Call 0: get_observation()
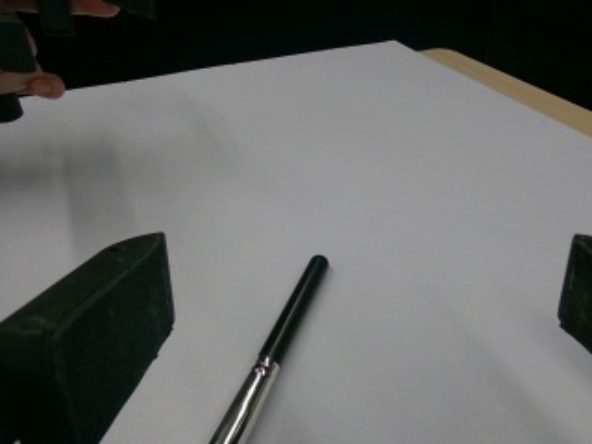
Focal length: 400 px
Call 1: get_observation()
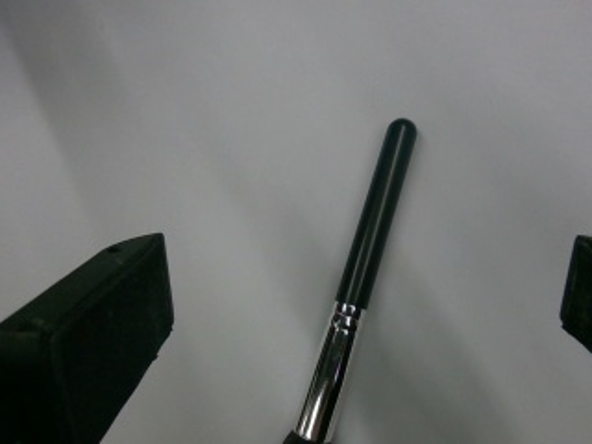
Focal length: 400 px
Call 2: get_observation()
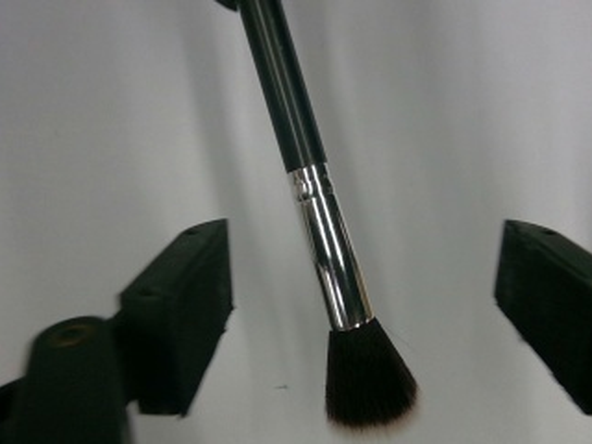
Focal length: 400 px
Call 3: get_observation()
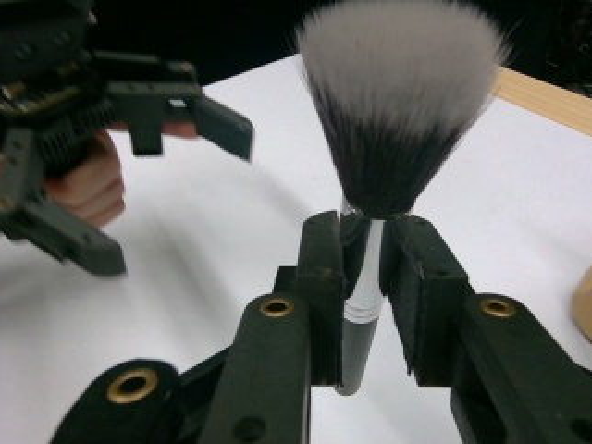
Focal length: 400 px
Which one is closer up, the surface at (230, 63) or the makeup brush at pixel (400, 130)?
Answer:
The makeup brush at pixel (400, 130)
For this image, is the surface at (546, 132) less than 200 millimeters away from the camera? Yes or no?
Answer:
No
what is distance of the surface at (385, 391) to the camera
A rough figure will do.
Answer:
216 millimeters
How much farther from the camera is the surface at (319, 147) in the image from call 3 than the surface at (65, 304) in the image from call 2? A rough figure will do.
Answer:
222 millimeters
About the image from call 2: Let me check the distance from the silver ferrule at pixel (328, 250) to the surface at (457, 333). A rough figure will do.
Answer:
115 millimeters
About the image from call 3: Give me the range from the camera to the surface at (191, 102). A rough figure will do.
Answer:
228 millimeters
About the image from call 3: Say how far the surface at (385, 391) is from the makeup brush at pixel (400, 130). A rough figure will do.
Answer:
187 millimeters
